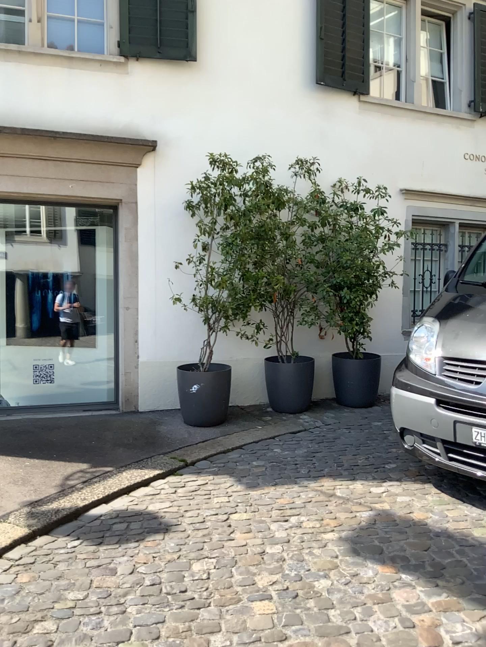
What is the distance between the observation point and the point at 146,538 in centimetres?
291

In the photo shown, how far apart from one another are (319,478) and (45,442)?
2318 millimetres

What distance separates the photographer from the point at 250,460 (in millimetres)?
4145

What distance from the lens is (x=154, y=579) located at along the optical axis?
251 centimetres

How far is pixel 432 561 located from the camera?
2.58 meters

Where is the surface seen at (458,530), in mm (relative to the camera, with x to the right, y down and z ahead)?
(1152, 1127, 2900)

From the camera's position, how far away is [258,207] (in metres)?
4.94

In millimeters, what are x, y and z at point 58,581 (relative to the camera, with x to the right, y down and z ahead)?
(-862, 1207, 2500)

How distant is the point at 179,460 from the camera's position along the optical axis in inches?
162

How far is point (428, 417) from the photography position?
343 cm

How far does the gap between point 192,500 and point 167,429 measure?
1538 mm

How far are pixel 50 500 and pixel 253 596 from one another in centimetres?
162

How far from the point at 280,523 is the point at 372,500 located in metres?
0.65

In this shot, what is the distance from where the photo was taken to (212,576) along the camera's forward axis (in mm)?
2510

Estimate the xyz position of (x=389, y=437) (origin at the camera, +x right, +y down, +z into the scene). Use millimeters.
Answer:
(1251, 994, 4625)

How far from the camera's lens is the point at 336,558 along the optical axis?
8.63 ft
